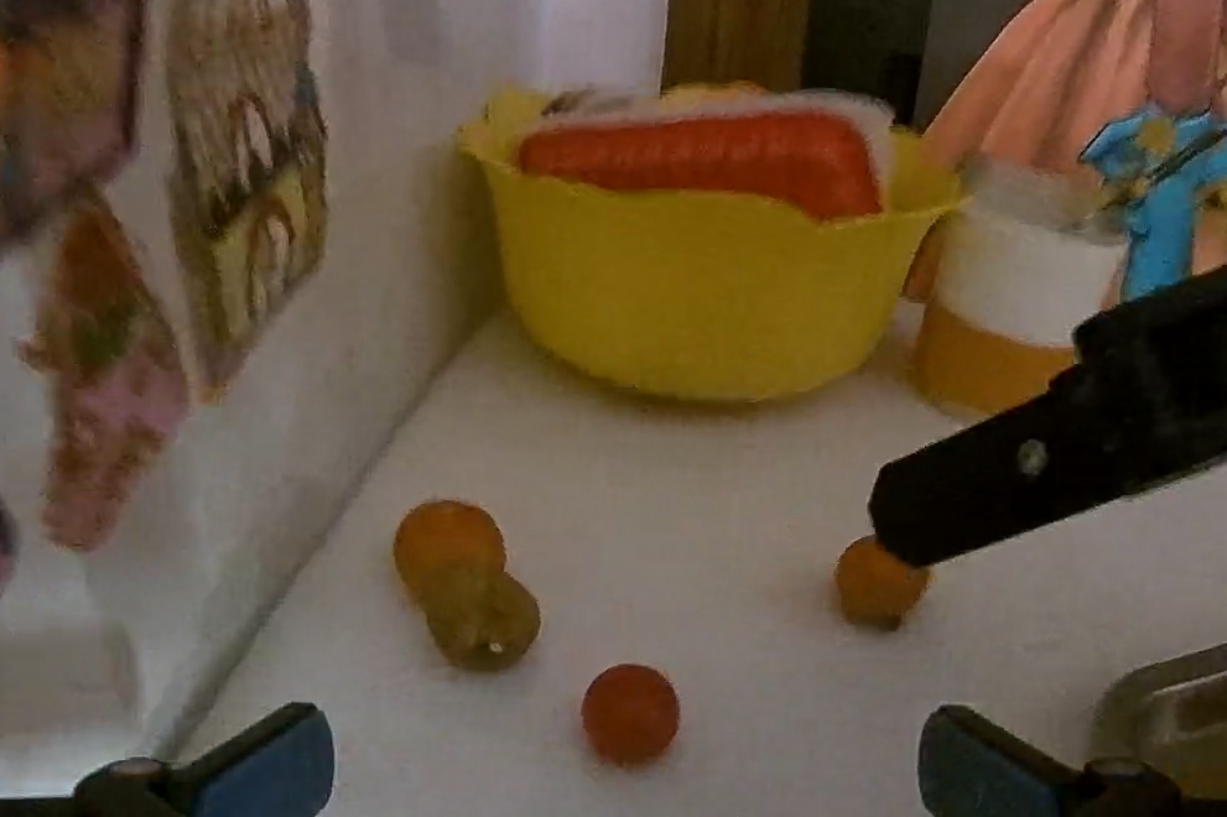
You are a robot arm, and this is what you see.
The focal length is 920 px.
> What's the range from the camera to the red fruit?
8.4in
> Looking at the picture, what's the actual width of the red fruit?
0.9in
